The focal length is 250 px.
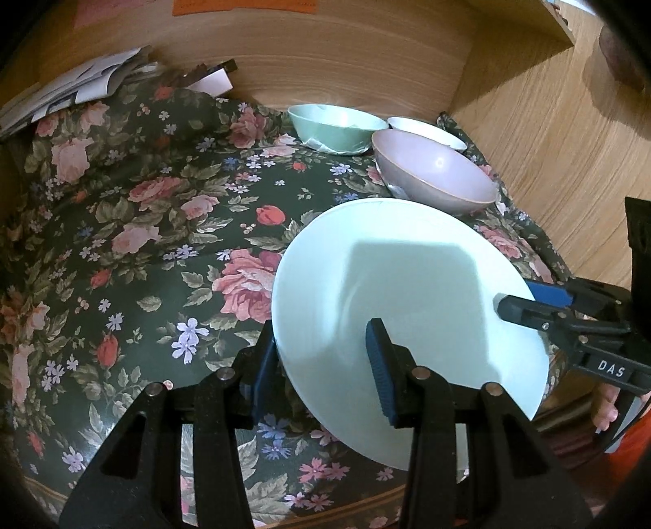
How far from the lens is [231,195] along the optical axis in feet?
0.719

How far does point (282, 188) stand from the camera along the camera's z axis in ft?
0.778

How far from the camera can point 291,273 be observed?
12.7 cm

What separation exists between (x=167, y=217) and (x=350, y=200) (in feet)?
0.568

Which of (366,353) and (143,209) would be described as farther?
(143,209)

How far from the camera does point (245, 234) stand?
0.188 meters

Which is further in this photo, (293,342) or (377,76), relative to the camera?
(377,76)

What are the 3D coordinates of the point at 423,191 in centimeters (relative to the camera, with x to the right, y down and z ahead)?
(8.8, -6.3, 20.3)

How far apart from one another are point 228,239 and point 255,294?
57mm

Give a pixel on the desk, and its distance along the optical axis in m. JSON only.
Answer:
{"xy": [121, 243], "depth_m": 0.159}

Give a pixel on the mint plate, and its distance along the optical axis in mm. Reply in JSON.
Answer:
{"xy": [399, 309], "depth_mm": 141}

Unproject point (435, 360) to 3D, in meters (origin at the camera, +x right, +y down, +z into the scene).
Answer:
(0.063, 0.055, 0.124)

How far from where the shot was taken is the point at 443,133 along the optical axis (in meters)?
0.373

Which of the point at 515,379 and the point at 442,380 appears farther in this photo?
the point at 515,379

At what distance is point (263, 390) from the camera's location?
0.075 meters

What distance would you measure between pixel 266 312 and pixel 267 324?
0.130ft

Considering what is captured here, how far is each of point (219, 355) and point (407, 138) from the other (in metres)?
0.306

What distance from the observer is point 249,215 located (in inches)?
8.09

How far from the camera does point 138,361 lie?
0.107m
